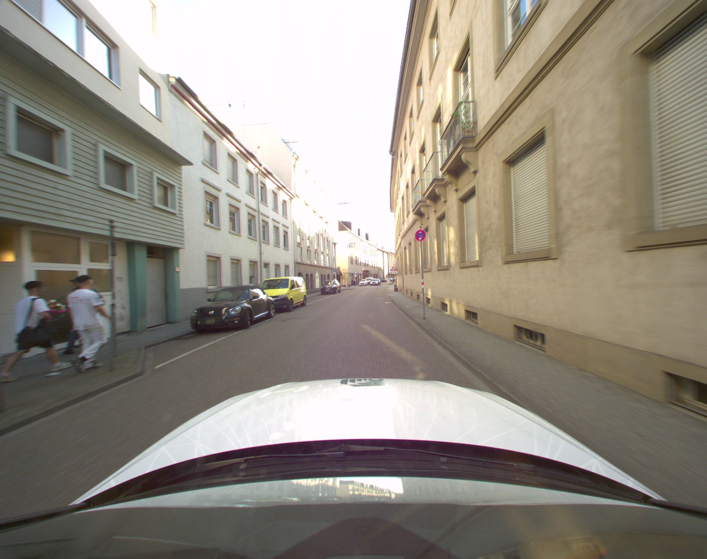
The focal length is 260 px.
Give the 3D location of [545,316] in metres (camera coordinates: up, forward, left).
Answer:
(-0.67, 4.69, -3.33)

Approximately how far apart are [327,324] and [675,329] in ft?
25.8

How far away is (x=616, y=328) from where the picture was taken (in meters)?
3.39

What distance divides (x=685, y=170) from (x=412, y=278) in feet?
52.4

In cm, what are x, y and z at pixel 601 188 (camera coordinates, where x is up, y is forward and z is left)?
(117, 353, -324)

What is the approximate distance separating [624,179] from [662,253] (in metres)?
1.00

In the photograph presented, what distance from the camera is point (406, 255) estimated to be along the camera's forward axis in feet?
69.1

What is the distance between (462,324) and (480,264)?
1893mm

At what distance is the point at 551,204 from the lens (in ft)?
14.6

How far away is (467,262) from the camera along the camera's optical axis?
8.10 metres

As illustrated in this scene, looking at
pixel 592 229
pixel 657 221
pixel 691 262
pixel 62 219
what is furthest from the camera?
pixel 62 219

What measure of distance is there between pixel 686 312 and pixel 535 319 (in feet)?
7.74

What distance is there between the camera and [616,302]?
11.1ft

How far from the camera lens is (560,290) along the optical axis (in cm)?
433

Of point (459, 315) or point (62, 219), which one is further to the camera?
point (459, 315)

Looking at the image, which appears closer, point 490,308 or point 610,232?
point 610,232

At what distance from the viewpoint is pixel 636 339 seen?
3154mm

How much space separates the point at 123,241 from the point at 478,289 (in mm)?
10828

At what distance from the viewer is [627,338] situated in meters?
3.25

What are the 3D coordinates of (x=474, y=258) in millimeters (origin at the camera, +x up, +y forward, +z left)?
(594, 8072, -3547)

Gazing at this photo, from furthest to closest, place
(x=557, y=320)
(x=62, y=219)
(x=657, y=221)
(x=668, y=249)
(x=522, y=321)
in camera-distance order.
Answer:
(x=62, y=219) > (x=522, y=321) > (x=557, y=320) > (x=657, y=221) > (x=668, y=249)

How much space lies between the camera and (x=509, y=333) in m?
5.86

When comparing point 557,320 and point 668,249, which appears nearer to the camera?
point 668,249
